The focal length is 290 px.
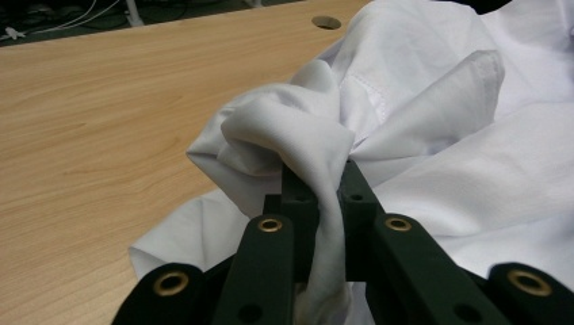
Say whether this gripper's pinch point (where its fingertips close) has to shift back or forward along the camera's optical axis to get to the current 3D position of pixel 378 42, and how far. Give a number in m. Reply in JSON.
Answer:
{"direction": "forward", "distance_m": 0.054}

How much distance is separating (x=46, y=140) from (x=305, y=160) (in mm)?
294

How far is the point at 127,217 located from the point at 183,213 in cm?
4.3

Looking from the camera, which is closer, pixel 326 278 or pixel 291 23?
pixel 326 278

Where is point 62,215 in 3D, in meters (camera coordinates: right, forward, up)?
(-0.173, 0.225, -0.041)

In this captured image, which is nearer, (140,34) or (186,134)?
(186,134)

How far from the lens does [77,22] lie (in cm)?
155.9

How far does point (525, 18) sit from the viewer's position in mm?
231

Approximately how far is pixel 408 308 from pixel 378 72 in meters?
0.135

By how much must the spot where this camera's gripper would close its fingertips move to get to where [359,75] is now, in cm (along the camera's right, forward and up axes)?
(2.9, 4.2, 5.4)

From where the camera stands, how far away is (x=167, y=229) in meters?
0.223

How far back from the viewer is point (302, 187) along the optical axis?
0.282 ft

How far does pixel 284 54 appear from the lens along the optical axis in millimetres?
409

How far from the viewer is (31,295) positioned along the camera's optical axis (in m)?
0.189

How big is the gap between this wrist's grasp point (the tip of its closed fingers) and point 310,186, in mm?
28

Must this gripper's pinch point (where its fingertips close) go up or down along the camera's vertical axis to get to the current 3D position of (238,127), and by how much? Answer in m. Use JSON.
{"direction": "up", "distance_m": 0.019}

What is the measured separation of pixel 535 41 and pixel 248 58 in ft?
0.981

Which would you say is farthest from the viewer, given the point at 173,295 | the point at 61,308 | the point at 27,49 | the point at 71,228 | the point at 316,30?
the point at 316,30

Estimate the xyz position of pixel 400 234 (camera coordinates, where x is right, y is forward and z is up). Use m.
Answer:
(0.026, 0.068, -0.017)

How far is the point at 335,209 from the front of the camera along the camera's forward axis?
0.269 feet

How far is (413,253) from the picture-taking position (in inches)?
2.43

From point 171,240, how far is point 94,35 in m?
0.332

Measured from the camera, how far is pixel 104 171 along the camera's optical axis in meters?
0.255

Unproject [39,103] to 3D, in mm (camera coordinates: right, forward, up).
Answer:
(-254, 299, 61)

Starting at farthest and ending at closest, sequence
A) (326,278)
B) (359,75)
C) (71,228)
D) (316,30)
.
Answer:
1. (316,30)
2. (71,228)
3. (359,75)
4. (326,278)

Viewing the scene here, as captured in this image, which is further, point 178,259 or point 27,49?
point 27,49

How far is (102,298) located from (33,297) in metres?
0.042
